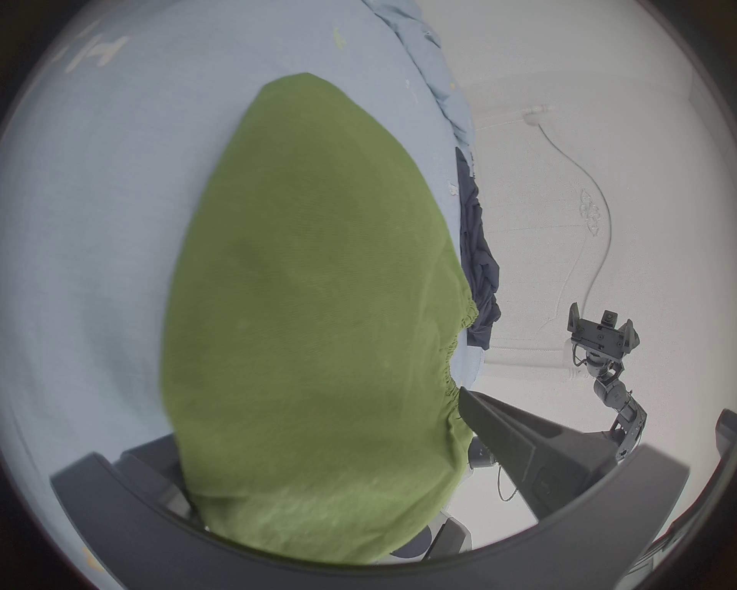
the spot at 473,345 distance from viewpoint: 504 mm
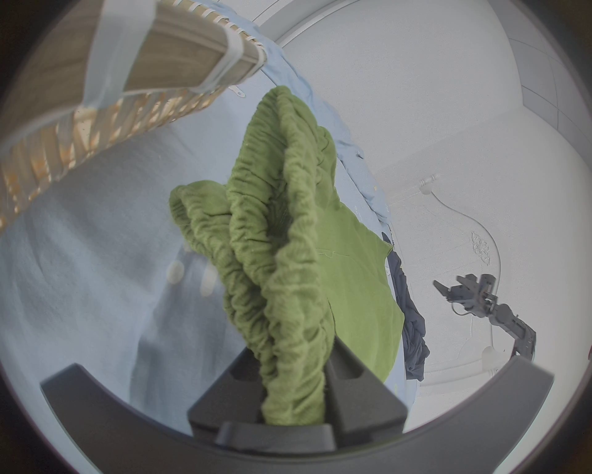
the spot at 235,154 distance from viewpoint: 126 mm
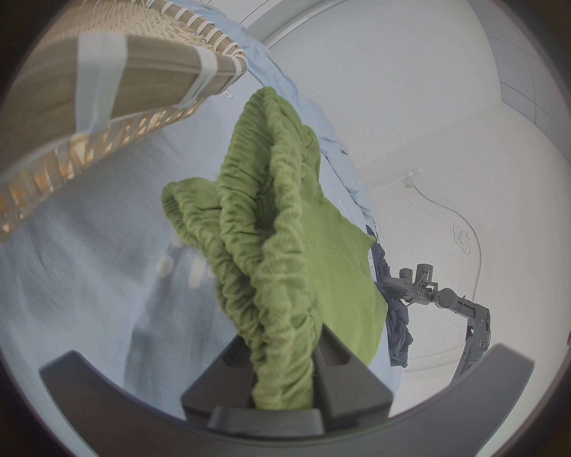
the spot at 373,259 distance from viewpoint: 566 mm
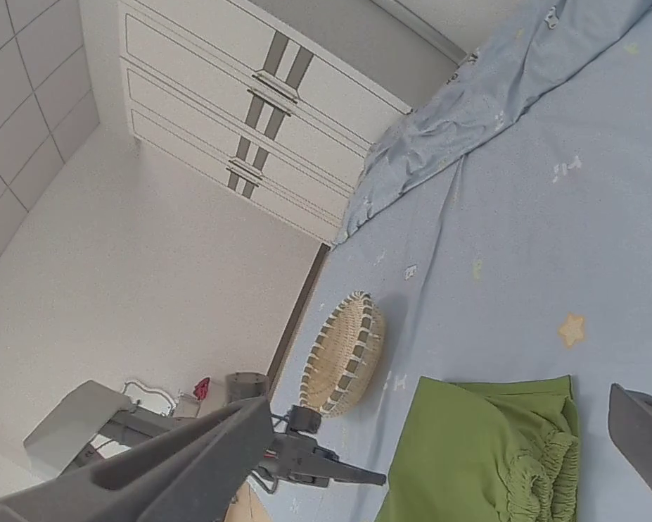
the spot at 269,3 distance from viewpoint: 1292 mm
